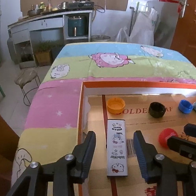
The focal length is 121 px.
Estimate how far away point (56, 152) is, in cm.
13.9
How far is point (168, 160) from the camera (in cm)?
7.2
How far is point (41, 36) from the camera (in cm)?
137.6
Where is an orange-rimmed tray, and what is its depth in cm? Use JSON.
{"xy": [141, 84], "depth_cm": 22.0}
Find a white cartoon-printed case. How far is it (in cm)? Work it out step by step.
Location: (117, 147)
Endpoints: (106, 147), (126, 147)
Size in pixels = 126 - 106 = 20 px
Physical size ≈ 2.4 cm
Depth = focal length * physical size / size in pixels = 121 * 2.4 / 20 = 14.5 cm
